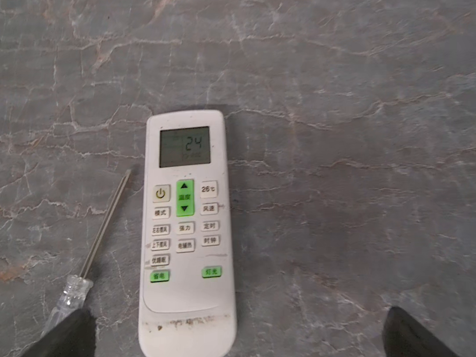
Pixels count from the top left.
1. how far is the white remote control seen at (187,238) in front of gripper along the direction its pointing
Still 8.2 cm.
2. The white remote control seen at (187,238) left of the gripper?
yes
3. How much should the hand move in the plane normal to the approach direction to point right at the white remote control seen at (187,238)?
Move 3.0 cm left and 3.5 cm down.
